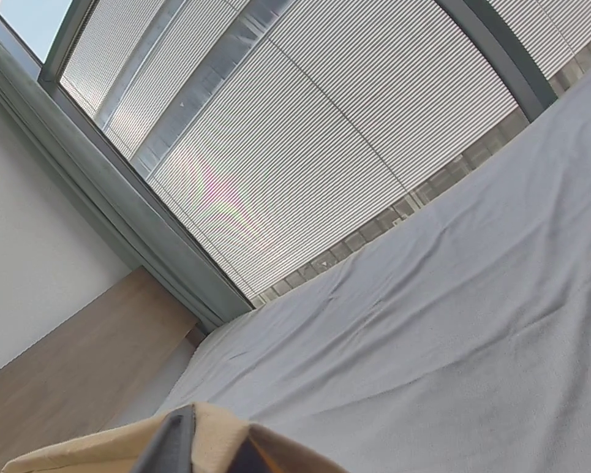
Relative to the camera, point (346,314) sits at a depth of seven hundred ninety-four millimetres.
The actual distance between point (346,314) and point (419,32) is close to nine hundred forty-three millimetres.
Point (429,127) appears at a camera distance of one thousand ninety-six millimetres.
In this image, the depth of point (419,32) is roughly nine hundred eighty-eight millimetres.
